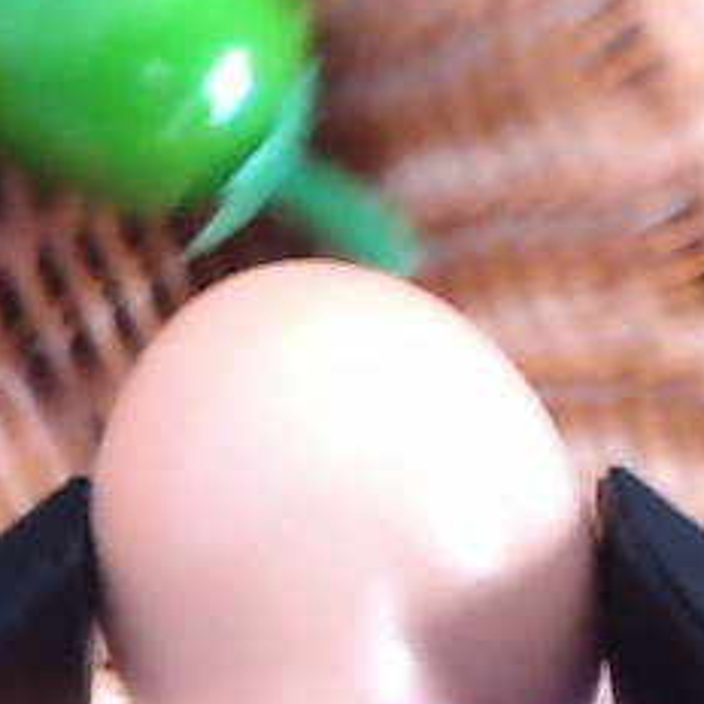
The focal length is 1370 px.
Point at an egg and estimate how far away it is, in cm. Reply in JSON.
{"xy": [347, 541], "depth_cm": 10.5}
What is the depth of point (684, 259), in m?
0.141
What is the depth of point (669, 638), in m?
0.101
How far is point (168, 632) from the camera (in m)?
0.106
